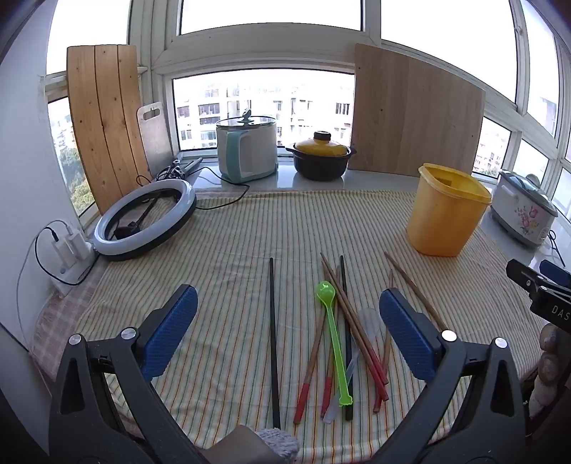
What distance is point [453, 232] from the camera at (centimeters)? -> 30.2 cm.
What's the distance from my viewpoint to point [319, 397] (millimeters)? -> 175 mm.
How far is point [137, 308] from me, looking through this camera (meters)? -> 0.241 m.
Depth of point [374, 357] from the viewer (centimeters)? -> 20.1 cm.
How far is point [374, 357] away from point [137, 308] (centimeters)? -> 31.1 cm.
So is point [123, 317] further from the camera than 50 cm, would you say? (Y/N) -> N.
